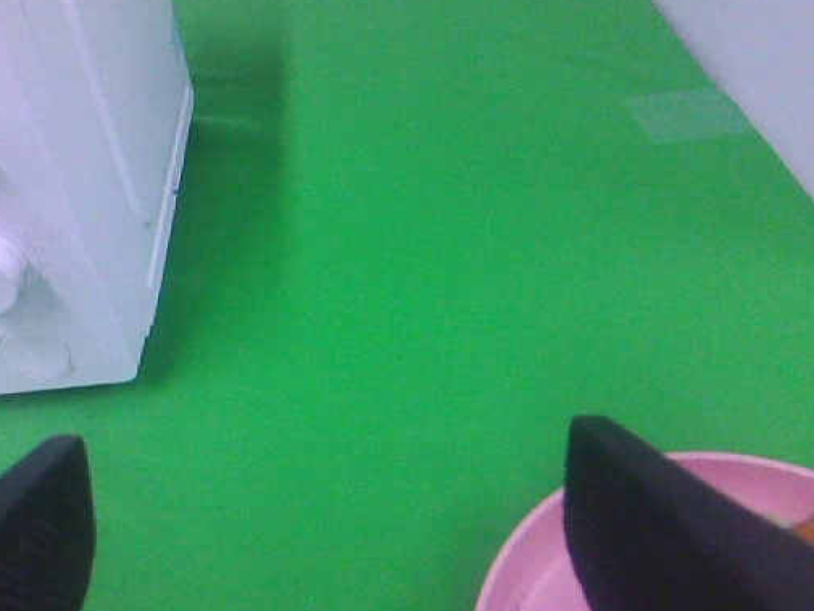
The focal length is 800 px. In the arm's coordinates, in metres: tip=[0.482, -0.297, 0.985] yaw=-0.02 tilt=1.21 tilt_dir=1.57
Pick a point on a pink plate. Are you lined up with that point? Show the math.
Pink plate: pixel (550, 608)
Spot straight below the gripper: below the image
Offset right in the image: about 0.090 m
Offset up in the image: about 0.084 m
Image right, in the arm's axes = (cos(yaw), sin(yaw)) = (cos(-0.02), sin(-0.02)) = (1.000, -0.020)
Image up, in the arm's axes = (-sin(yaw), cos(yaw)) = (0.020, 1.000)
Move = offset right * image right + offset up * image up = 0.090 * (1.000, -0.020) + 0.084 * (0.020, 1.000) = (0.092, 0.082) m
New position = tip + move = (0.482, -0.297) + (0.092, 0.082) = (0.574, -0.215) m
Distance to move = sqrt(0.092^2 + 0.082^2) = 0.123 m
Lined up (within 0.02 m)? 0.123 >= 0.02, so no
